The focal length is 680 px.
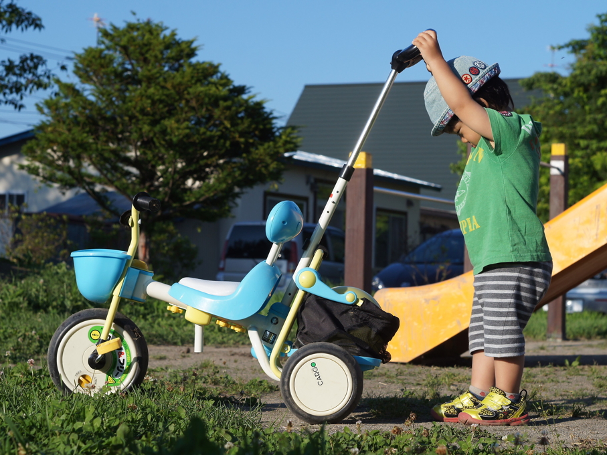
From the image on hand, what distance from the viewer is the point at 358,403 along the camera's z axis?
127 inches

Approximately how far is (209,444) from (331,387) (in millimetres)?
1238

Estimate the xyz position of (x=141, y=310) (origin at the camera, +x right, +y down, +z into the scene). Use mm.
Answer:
(-1772, 905, 7516)

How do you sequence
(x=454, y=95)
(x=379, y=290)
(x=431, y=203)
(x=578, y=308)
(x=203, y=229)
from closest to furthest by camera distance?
(x=454, y=95)
(x=379, y=290)
(x=578, y=308)
(x=203, y=229)
(x=431, y=203)

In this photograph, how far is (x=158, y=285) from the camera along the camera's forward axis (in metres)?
3.32

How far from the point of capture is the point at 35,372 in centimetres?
348

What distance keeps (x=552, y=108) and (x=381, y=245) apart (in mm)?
6463

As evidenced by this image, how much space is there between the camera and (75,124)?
11977 millimetres

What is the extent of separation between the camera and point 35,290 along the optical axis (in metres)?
7.00

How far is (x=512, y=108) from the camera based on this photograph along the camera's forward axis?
3.45 meters

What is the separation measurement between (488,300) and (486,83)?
1.01m

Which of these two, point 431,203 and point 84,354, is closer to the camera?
point 84,354

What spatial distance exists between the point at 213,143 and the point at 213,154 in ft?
1.20

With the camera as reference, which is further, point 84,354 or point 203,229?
point 203,229

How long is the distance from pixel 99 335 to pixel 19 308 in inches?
151

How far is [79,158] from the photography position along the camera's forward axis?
39.7 ft

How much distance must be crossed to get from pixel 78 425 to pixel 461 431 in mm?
1435

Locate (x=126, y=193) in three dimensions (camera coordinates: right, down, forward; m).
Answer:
(-3.21, -0.63, 12.47)

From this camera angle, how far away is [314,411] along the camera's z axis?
2.99m

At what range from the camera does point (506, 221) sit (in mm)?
3089

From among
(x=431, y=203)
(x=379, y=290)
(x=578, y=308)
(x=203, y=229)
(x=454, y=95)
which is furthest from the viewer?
(x=431, y=203)

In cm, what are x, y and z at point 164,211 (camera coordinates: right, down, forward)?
(-263, -31, 1302)

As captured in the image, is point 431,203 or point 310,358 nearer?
point 310,358
